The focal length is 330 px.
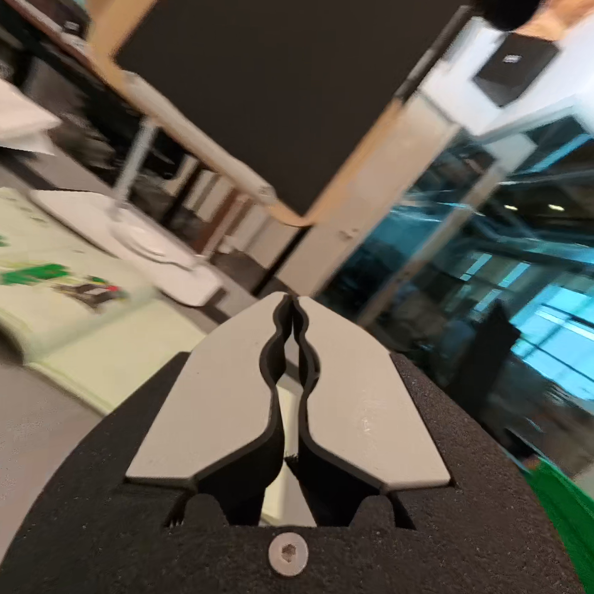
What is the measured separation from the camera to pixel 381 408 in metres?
0.077

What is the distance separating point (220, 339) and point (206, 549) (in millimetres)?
59

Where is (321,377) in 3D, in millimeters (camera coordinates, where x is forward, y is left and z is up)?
(85, -6, -22)

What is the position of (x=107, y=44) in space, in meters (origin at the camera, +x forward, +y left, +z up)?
(0.401, 0.215, 0.281)

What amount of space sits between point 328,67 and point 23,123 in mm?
376

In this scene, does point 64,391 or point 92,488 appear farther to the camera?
point 64,391

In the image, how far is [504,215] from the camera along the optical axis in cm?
488.1

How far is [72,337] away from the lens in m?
0.244

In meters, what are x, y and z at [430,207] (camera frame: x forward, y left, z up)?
(3.827, -1.473, 0.958)

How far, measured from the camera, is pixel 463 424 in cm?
7.3

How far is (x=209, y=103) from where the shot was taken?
41.6cm

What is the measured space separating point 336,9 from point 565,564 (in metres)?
0.551

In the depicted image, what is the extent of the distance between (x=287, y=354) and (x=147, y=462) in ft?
1.456

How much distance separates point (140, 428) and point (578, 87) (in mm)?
3191

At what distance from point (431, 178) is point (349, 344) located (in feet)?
13.521

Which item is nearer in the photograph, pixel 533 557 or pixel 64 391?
pixel 533 557

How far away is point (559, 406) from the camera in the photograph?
3522 mm

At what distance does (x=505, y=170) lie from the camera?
11.954 feet

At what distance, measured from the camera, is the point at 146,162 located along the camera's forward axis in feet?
7.515

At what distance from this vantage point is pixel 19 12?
5.143 feet

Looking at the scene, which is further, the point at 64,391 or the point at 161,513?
the point at 64,391
